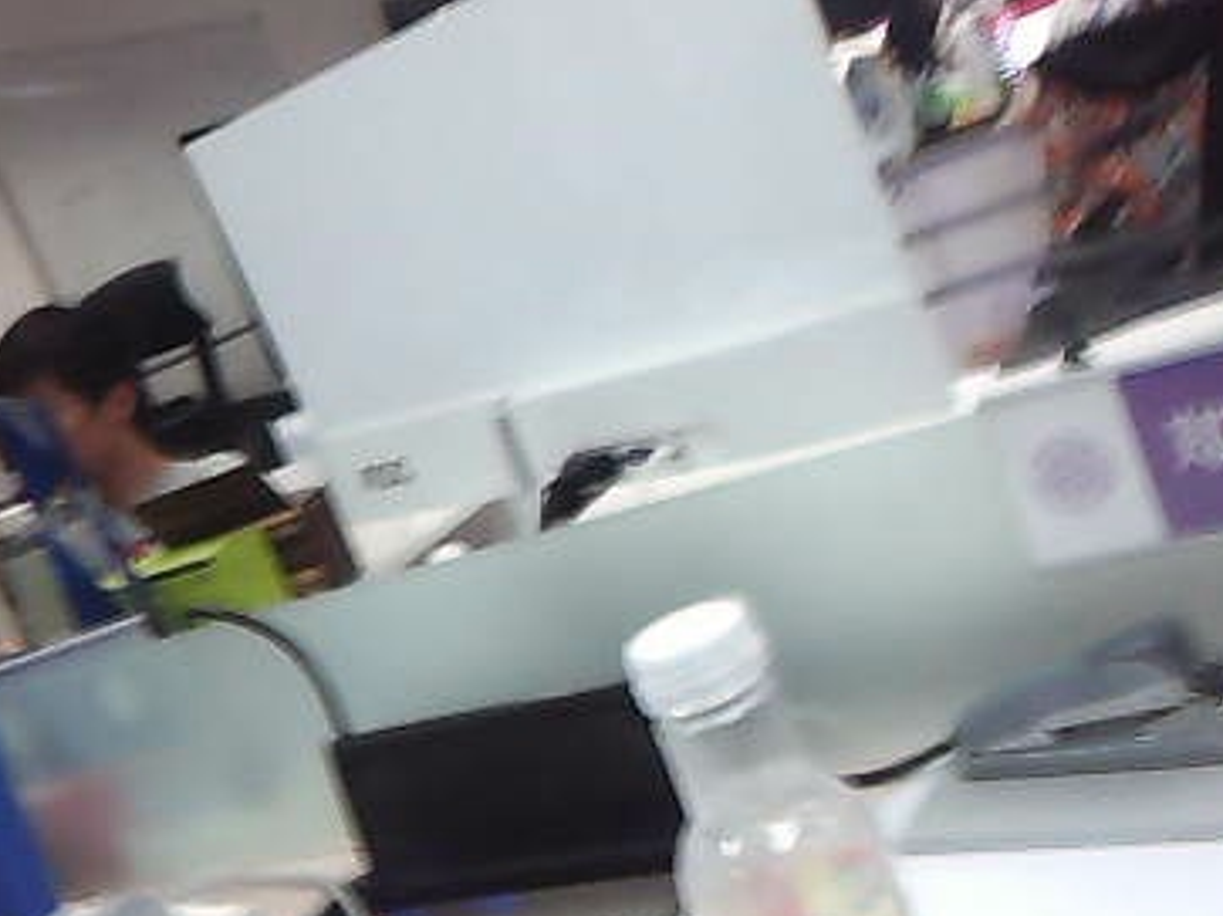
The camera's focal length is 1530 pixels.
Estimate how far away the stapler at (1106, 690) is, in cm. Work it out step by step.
Physical span ≈ 5.7 cm
Endpoints: (1104, 644), (1112, 772)
Span in the image = sqrt((1112 - 1104)^2 + (772 - 644)^2) = 128 px
Distance = focal length * physical span / span in the image = 1530 * 5.7 / 128 = 68.1 cm
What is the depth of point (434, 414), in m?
1.083
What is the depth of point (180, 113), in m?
5.598
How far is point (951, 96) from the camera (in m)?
3.960
